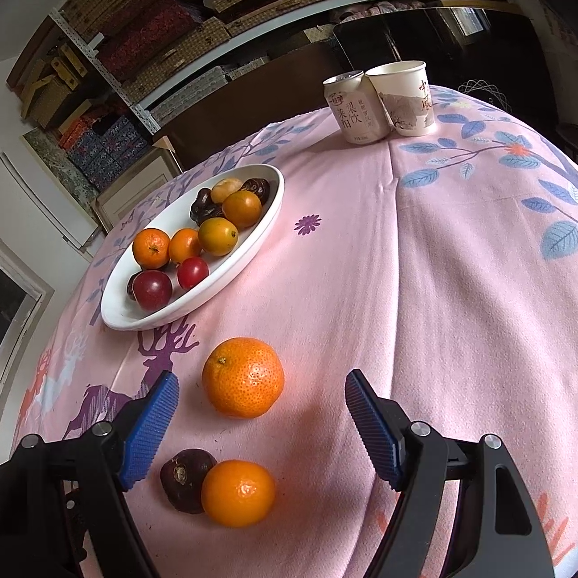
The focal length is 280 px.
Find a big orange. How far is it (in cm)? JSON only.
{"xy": [243, 378], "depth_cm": 13.2}
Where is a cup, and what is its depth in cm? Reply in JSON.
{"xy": [405, 99], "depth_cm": 19.9}
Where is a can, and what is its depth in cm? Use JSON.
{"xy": [355, 110], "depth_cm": 24.4}
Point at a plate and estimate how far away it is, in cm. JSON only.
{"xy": [118, 310], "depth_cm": 28.8}
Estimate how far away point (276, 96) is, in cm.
86.5
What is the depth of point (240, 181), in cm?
32.9
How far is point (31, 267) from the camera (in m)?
1.021
